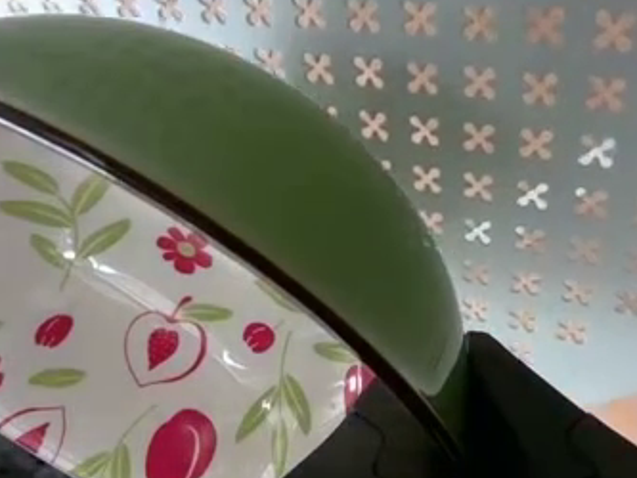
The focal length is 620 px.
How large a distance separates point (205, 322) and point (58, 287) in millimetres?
34

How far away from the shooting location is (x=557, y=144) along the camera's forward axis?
109 millimetres

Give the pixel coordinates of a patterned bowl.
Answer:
[150,197]

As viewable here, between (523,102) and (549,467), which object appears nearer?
(549,467)

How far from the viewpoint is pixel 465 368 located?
0.089 metres

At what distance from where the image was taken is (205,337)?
15.3cm

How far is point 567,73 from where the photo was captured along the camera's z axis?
3.97 inches

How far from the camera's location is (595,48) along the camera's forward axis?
0.096m

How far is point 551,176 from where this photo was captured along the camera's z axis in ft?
0.372

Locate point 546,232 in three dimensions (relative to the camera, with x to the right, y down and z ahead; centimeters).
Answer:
(4.6, -0.1, 12.0)

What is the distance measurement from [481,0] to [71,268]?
0.355ft

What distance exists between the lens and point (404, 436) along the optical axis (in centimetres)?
6.7

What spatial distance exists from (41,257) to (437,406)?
0.357 feet

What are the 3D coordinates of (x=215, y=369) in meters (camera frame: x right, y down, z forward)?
(-0.024, 0.031, 0.151)

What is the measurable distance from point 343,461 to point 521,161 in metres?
0.075

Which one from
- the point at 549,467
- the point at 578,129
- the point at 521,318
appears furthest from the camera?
the point at 521,318

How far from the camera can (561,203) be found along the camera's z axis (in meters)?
0.115

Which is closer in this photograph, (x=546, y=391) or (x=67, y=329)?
(x=546, y=391)
